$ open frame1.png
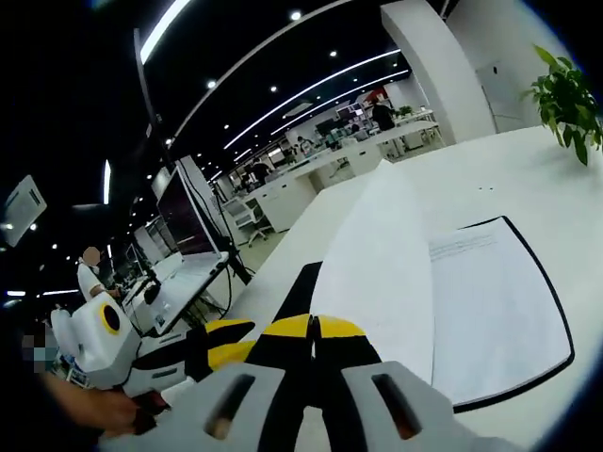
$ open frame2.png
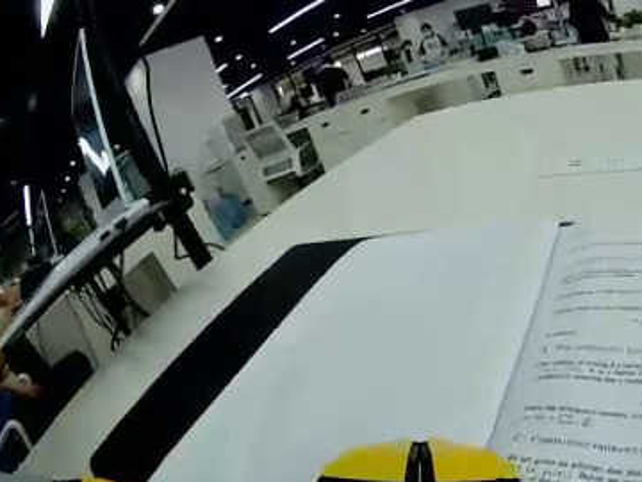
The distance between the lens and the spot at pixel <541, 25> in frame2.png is 3.36 m.
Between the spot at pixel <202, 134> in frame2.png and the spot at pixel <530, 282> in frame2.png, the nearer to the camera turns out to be the spot at pixel <530, 282> in frame2.png.
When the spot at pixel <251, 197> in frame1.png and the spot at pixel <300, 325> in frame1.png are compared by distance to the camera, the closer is the spot at pixel <300, 325> in frame1.png.
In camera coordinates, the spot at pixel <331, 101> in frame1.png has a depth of 5.08 m.
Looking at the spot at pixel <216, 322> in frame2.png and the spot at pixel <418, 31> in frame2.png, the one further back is the spot at pixel <418, 31> in frame2.png.
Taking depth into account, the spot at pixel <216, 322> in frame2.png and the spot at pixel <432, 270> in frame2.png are 0.21 m apart.
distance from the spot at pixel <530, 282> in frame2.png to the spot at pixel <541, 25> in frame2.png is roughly 4.73 m
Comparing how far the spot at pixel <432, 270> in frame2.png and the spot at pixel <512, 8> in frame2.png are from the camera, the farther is the spot at pixel <512, 8> in frame2.png.
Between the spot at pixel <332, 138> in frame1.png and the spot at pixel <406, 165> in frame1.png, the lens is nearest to the spot at pixel <406, 165> in frame1.png.
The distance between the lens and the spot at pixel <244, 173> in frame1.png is 5.03 m.
